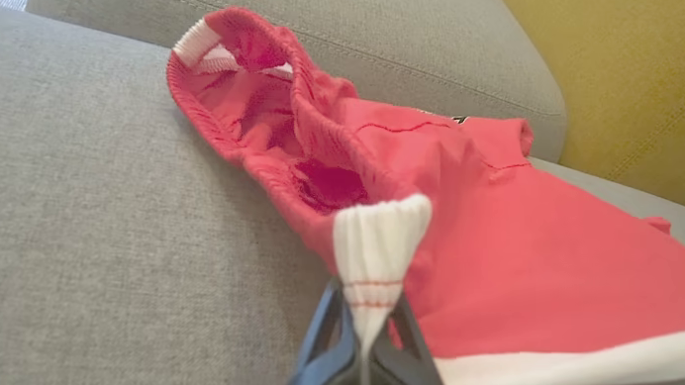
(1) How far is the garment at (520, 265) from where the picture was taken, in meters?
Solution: About 0.205 m from the camera.
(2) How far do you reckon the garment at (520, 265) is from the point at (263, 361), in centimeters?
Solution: Close to 12.0 cm.
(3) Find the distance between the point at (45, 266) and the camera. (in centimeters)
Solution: Estimated at 14.2 cm.
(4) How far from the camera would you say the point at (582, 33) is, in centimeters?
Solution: It's roughly 64.0 cm from the lens.
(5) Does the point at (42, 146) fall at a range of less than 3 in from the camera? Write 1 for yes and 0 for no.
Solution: 0
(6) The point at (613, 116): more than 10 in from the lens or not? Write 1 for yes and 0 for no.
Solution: 1
